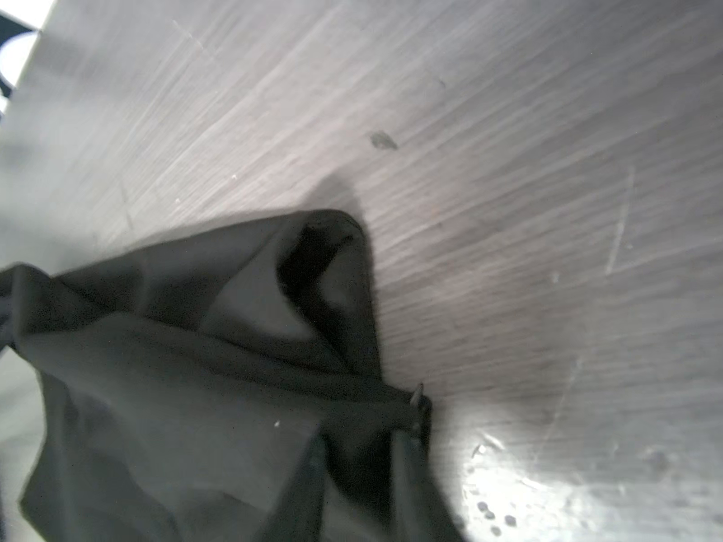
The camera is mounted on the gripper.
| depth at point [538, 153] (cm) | 9.5 |
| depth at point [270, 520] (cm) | 6.2 |
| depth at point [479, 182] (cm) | 10.3 |
